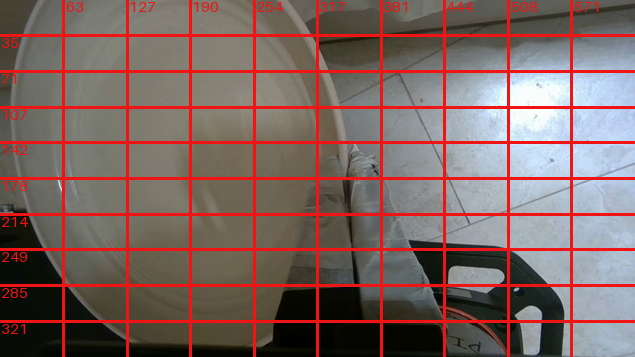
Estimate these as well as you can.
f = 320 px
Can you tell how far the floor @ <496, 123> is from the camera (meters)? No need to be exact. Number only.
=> 0.59
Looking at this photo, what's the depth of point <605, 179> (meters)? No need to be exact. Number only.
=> 0.56
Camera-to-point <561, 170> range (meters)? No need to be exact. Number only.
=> 0.58
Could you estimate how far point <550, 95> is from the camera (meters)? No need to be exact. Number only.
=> 0.56
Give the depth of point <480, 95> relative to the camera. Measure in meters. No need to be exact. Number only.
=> 0.59
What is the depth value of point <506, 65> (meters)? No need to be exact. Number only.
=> 0.57
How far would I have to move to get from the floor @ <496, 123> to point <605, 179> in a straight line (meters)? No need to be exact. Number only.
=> 0.21
